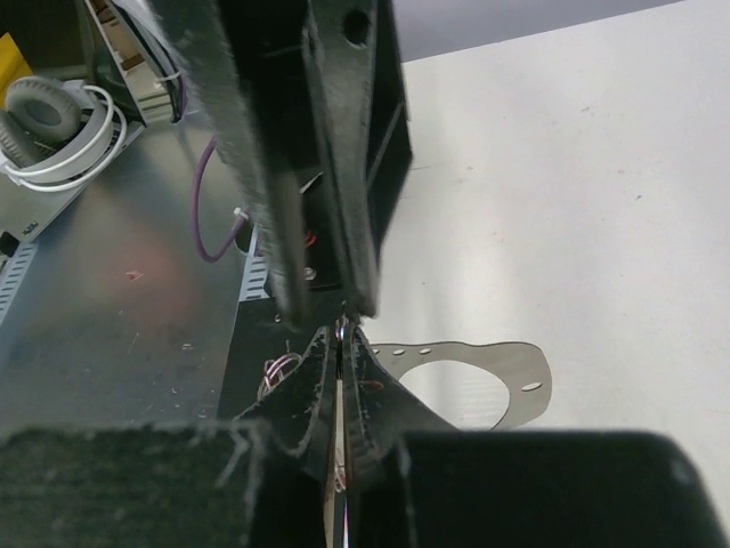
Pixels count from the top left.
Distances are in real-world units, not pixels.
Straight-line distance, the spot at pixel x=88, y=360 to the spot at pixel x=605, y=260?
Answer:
~530 mm
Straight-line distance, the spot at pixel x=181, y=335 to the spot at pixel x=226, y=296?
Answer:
~61 mm
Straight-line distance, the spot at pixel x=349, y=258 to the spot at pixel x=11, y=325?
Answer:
~627 mm
